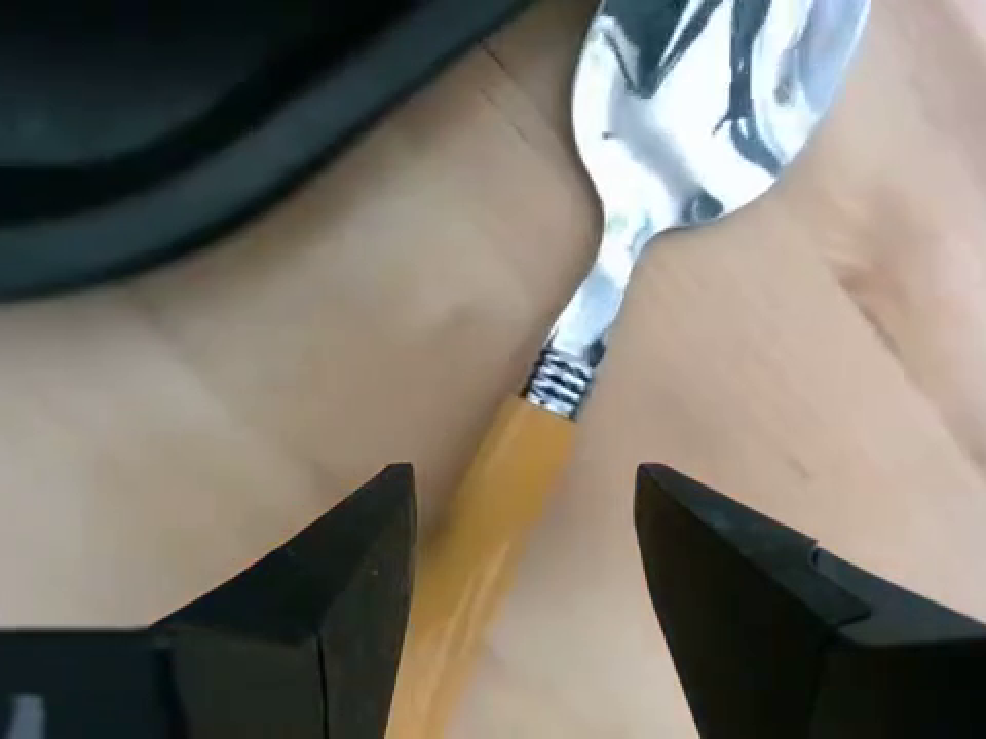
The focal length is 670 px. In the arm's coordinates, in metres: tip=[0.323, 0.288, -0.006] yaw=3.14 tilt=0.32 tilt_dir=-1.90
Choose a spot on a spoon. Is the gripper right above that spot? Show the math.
Spoon: pixel (711, 74)
Going straight down, the gripper lands at: (532, 485)
Offset right in the picture ≈ 0.029 m
Offset up in the picture ≈ 0.068 m
Picture right, in the arm's axes = (cos(yaw), sin(yaw)) = (cos(3.14), sin(3.14)) = (-1.000, 0.002)
Picture up, in the arm's axes = (-sin(yaw), cos(yaw)) = (-0.002, -1.000)
Move = offset right · picture right + offset up · picture up = 0.029 · (-1.000, 0.002) + 0.068 · (-0.002, -1.000) = (-0.029, -0.068) m
New position = tip + move = (0.323, 0.288) + (-0.029, -0.068) = (0.294, 0.220) m
Distance to move = √((-0.029)² + (-0.068)²) = 0.074 m
Lined up (within 0.02 m)? 0.074 ≥ 0.02, so no
